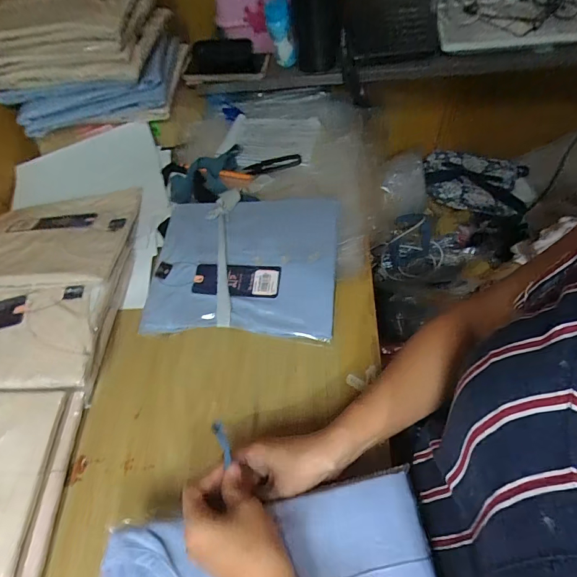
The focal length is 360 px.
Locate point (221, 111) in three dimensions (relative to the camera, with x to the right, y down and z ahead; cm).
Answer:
(-12.5, -33.0, 67.7)

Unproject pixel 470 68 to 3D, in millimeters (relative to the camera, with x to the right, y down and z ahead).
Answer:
(315, -380, 628)

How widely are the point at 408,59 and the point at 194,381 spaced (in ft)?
2.128

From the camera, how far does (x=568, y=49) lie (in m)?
0.662

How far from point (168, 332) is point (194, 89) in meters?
0.496

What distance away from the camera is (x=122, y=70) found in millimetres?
568

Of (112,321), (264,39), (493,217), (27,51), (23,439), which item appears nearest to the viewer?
(23,439)

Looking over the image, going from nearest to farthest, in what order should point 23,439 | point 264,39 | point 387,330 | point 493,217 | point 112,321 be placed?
point 23,439
point 112,321
point 264,39
point 387,330
point 493,217

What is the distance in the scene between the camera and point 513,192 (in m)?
1.007

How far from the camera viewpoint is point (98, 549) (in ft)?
1.201

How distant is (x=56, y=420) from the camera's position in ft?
1.333

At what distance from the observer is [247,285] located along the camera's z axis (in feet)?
1.591

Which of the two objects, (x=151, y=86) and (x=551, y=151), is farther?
(x=551, y=151)

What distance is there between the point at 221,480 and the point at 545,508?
0.746ft

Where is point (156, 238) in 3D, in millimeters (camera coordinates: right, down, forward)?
(-202, -76, 555)

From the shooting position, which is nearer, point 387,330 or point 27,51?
point 27,51

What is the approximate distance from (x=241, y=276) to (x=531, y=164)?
0.984 m

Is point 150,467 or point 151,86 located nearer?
point 150,467

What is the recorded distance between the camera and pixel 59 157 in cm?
66.7

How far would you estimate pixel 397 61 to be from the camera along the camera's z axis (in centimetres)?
66.6

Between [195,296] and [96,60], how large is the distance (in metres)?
0.409

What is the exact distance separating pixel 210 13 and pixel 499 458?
0.798 meters

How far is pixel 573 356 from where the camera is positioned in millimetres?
189
